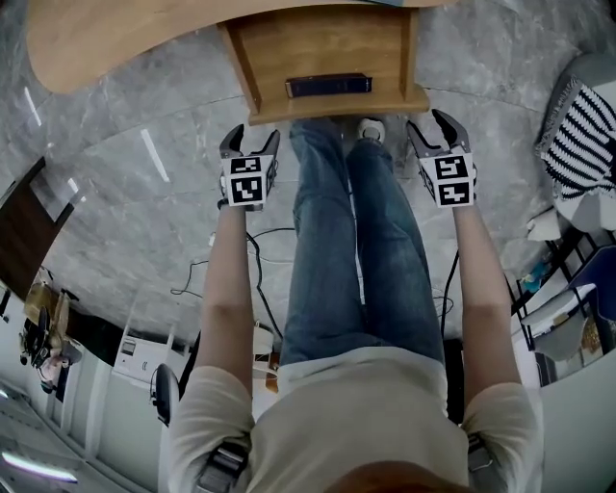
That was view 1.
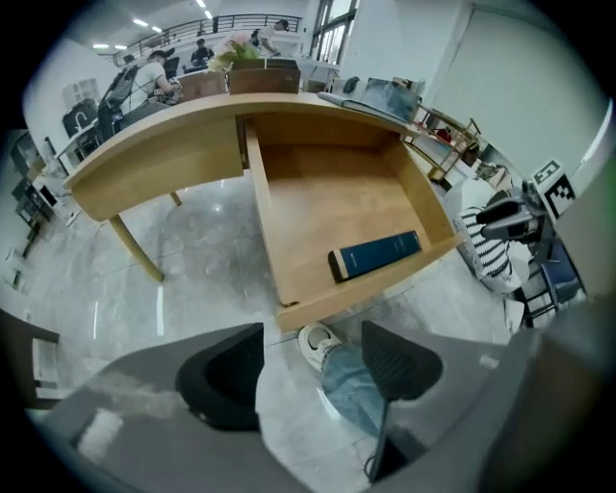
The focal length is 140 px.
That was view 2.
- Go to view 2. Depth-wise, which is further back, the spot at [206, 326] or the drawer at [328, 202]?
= spot at [206, 326]
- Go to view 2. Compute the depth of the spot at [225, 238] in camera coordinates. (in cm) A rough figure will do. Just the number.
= 52
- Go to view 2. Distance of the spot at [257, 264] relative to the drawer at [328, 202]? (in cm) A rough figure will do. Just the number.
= 36
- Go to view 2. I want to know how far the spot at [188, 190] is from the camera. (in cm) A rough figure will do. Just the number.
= 63
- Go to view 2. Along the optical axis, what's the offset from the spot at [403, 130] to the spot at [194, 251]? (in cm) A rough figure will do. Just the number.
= 26
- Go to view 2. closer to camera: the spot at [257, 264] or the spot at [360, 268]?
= spot at [360, 268]
